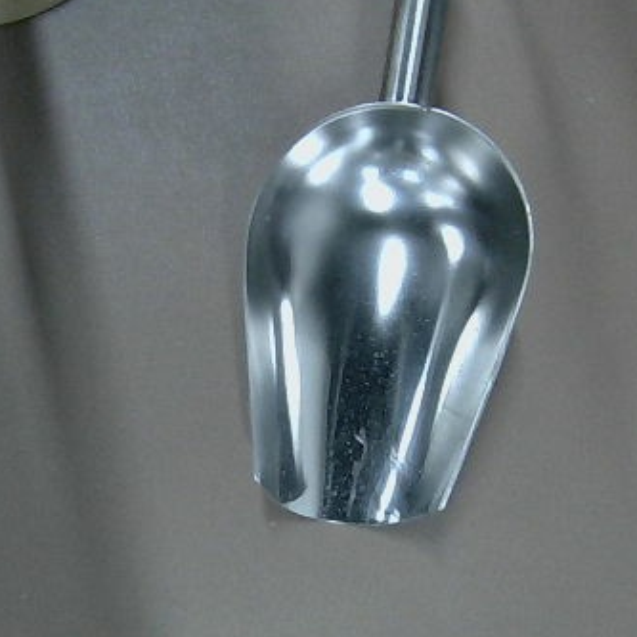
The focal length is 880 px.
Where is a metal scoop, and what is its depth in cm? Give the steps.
Location: (387, 364)
Edges: (247, 239), (529, 264)
Apparent size = sqrt((529 - 247)^2 + (264 - 239)^2) = 283 px
True size ≈ 9.7 cm
Depth = focal length * true size / apparent size = 880 * 9.7 / 283 = 30.2 cm
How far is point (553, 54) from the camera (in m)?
0.339
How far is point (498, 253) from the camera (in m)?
0.302
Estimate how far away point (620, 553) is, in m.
0.337
